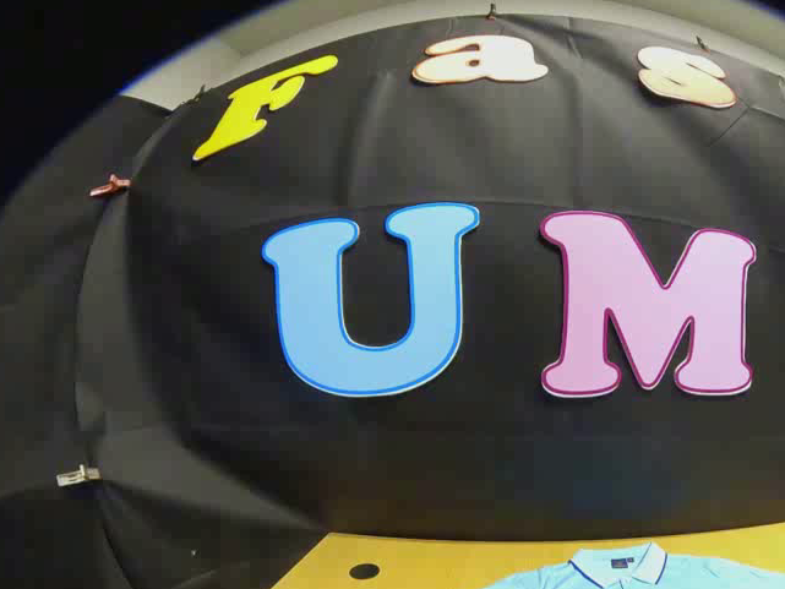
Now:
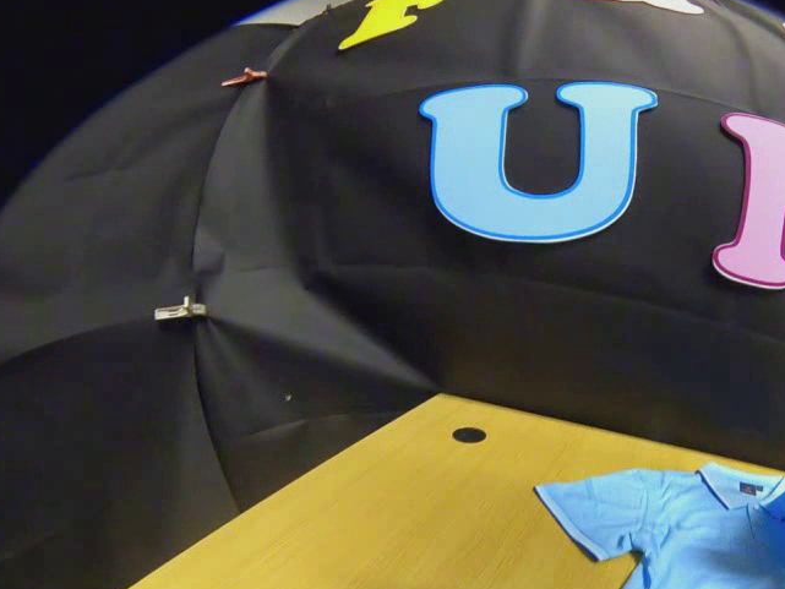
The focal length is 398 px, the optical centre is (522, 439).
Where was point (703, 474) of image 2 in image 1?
[575, 562]
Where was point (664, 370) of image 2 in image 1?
[516, 484]
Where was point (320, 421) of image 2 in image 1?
[228, 569]
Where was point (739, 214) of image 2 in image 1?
[560, 330]
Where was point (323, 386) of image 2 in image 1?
[223, 536]
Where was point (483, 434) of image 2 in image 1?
[376, 568]
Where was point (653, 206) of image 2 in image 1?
[483, 336]
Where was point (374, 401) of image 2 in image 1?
[270, 546]
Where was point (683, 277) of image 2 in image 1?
[518, 401]
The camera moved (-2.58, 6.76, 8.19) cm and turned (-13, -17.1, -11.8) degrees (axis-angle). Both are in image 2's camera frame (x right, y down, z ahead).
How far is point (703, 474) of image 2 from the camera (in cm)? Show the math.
In image 1: (575, 562)
Lens distortion: too large to triangulate
Depth by eye ≈ 54.2 cm
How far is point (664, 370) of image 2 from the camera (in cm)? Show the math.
In image 1: (516, 484)
Lens distortion: too large to triangulate
Depth by eye ≈ 53.8 cm
